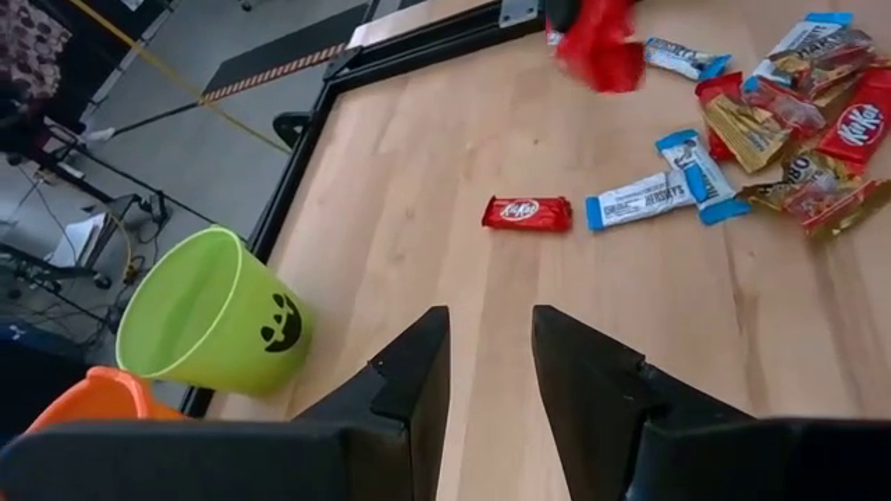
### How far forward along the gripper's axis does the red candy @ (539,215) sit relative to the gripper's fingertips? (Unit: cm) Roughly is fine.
29 centimetres

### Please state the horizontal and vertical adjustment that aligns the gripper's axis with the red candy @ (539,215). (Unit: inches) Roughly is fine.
3 inches to the right, 2 inches down

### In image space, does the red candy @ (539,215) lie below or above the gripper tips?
above

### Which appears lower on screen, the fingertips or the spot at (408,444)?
the spot at (408,444)

